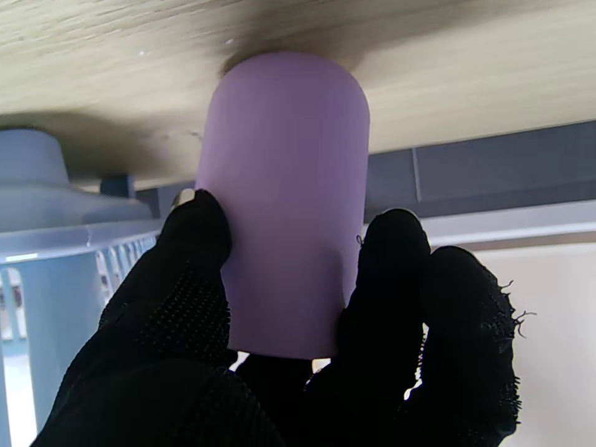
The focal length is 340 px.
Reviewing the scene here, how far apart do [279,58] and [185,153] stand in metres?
0.182

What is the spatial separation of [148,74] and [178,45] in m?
0.025

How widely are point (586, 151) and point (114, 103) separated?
49.8cm

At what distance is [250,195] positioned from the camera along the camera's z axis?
0.358ft

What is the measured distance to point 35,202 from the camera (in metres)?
0.145

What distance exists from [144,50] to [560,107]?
36.4cm

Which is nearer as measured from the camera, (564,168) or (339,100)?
(339,100)

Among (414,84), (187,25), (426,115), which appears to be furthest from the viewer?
(426,115)

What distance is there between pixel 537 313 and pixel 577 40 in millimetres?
358

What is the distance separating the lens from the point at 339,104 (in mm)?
121

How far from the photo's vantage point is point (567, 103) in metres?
0.323

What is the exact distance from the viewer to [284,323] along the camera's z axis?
0.352 ft

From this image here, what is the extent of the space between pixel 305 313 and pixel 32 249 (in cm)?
12.1

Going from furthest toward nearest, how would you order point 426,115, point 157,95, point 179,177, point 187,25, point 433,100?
point 179,177, point 426,115, point 433,100, point 157,95, point 187,25

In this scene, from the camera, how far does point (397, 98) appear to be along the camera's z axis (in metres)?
0.224

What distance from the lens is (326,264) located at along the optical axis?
11.2 cm

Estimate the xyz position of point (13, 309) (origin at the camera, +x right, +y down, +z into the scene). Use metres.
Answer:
(-0.136, 0.041, 0.144)

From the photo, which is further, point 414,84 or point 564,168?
point 564,168

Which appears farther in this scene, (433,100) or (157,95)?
(433,100)

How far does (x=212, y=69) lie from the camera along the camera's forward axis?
0.137m

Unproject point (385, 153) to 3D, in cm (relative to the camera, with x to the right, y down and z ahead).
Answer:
(10.7, -8.7, 44.8)

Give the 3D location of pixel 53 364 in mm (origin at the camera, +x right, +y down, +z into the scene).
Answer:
(-115, 67, 143)

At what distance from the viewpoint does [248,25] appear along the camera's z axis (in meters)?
0.113
